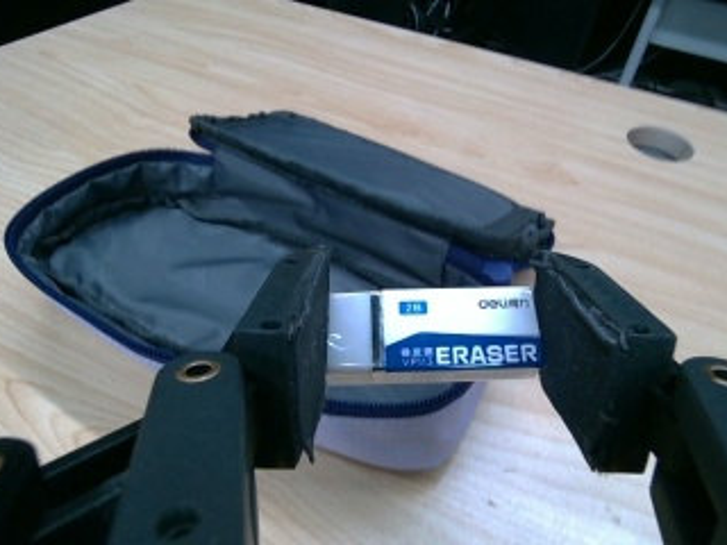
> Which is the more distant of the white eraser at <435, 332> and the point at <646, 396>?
The white eraser at <435, 332>.
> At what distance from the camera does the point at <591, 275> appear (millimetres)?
90 mm.
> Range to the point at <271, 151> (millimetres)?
273 mm.
